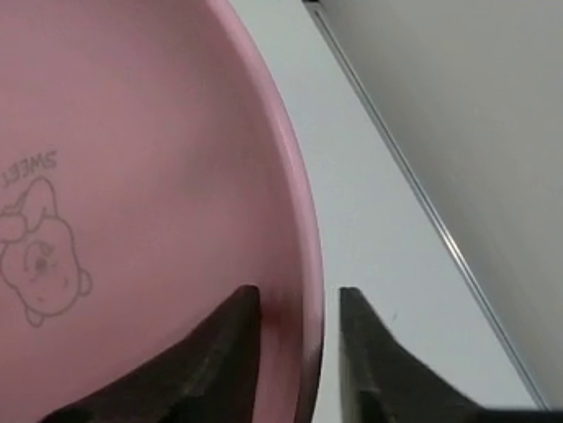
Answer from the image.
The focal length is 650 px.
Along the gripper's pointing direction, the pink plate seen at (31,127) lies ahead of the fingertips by 5 centimetres.
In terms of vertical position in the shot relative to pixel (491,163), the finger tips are further down.
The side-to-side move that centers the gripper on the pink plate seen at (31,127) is 7 centimetres to the left.
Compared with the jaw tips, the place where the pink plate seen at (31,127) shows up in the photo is higher.
